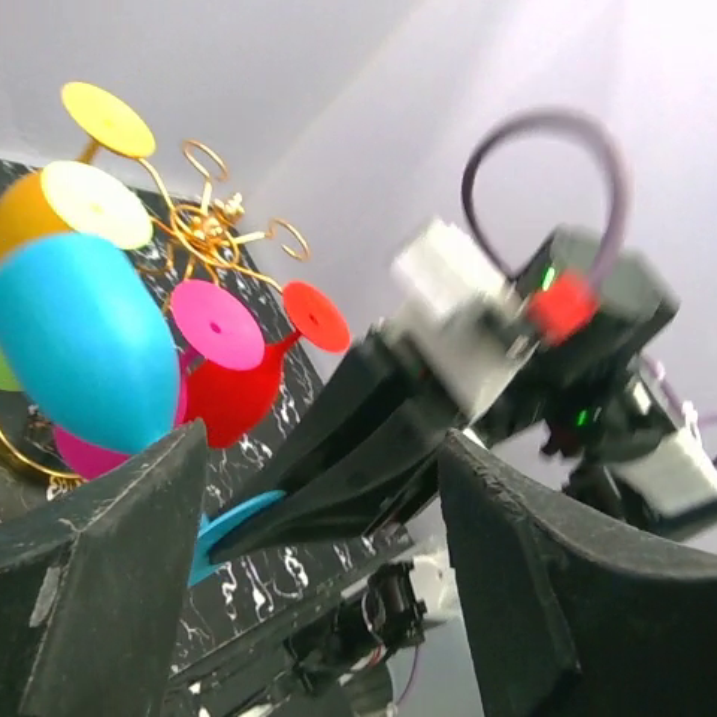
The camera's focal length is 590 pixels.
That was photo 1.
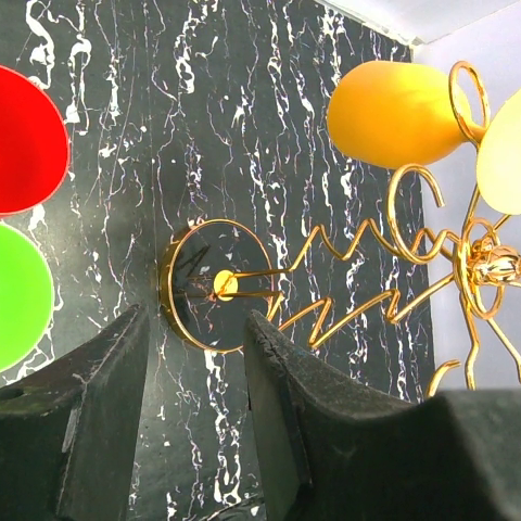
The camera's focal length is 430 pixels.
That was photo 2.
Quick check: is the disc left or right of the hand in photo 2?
Right.
